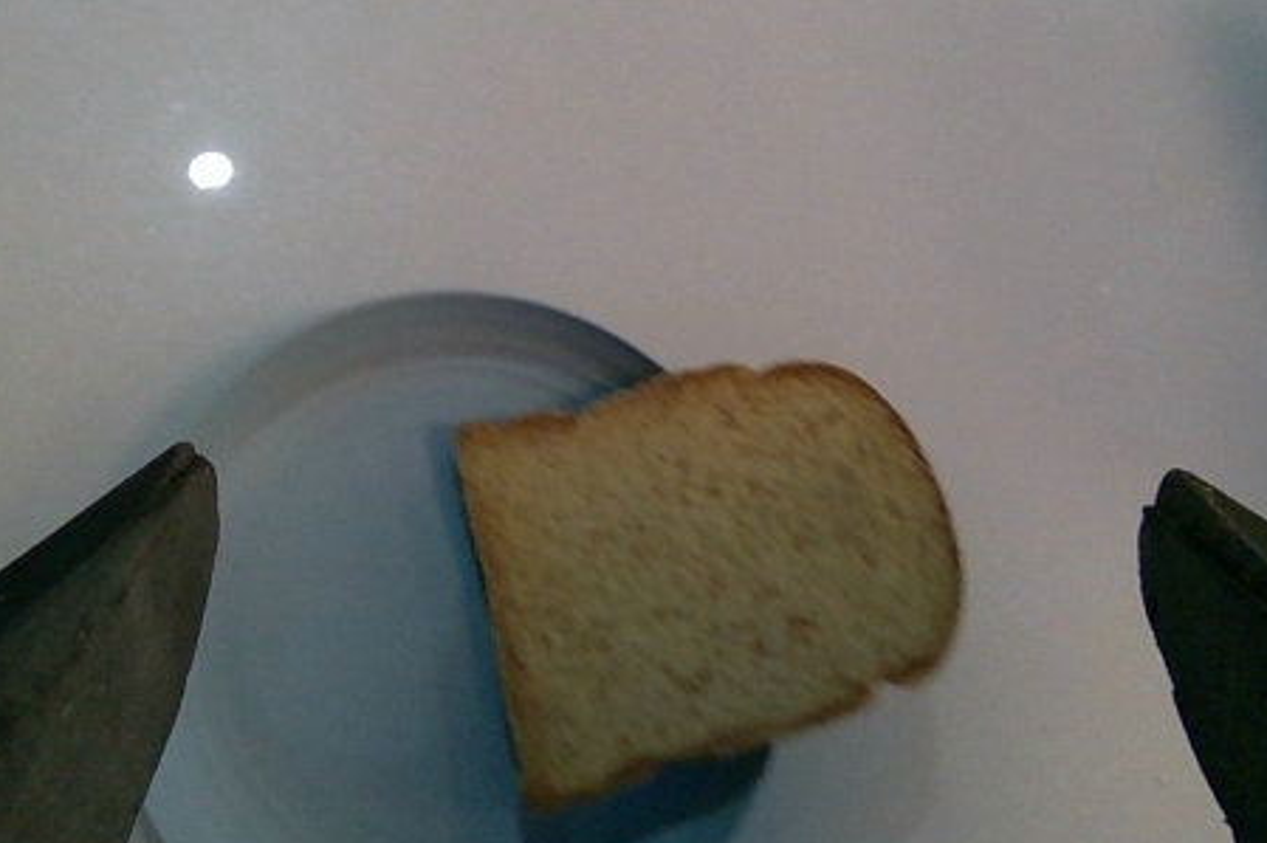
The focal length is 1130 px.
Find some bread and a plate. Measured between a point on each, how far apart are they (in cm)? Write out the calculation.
Bread: pixel (701, 568), depth ≈ 32.5 cm
Plate: pixel (306, 694), depth ≈ 32.3 cm
Gap in the image plane ≈ 12.0 cm
Depth gap = 32.5 - 32.3 = 0.2 cm
Straight-line distance = √(gap in the image plane² + depth gap²) = √(12.0² + 0.2²) = 12.0 cm
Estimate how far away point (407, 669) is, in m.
0.332
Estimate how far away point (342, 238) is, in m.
0.406
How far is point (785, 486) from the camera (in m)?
0.336
